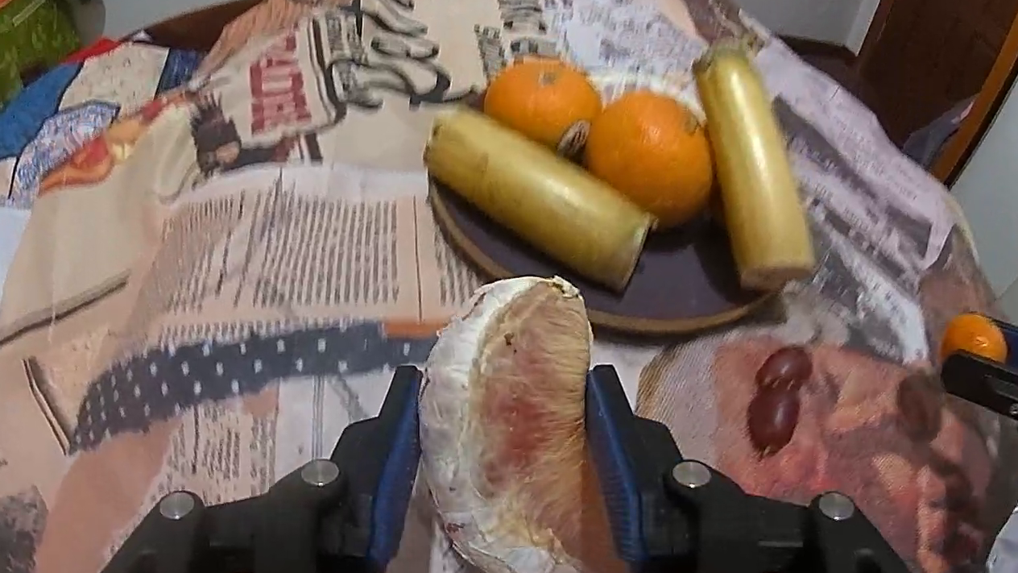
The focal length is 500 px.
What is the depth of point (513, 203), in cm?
20.4
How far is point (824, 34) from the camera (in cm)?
178.9
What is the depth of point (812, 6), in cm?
165.6
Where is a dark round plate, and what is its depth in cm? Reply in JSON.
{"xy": [684, 285], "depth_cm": 21.3}
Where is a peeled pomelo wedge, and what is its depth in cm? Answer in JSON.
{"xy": [509, 471], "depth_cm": 10.6}
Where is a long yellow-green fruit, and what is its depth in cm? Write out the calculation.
Position in the image: (531, 191)
Endpoints: (432, 128), (637, 257)
Span in pixels = √((637 - 432)² + (257 - 128)²) = 242 px
Actual span ≈ 10.4 cm
Distance from the camera = focal length × actual span / span in pixels = 500 × 10.4 / 242 = 21.5 cm
